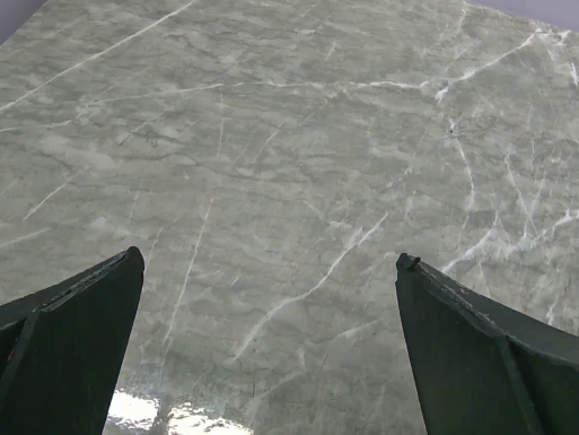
### how far away is the spot at pixel (274, 188) from the camera in this shot
Use cm. No need to be exact.
Close to 28 centimetres.

### Verify: the spot at pixel (534, 250) has smaller depth from the camera than the spot at pixel (377, 434).
No.

### Depth to the spot at pixel (89, 390), please. Use cm. No need to be exact.
That's 11 centimetres.

### which of the spot at pixel (519, 189) and the spot at pixel (520, 401) does the camera see from farther away
The spot at pixel (519, 189) is further.

### How far apart are the spot at pixel (520, 401) and the spot at pixel (534, 250) in real space, point to point, in cm? No need to be exact.
About 24 centimetres.

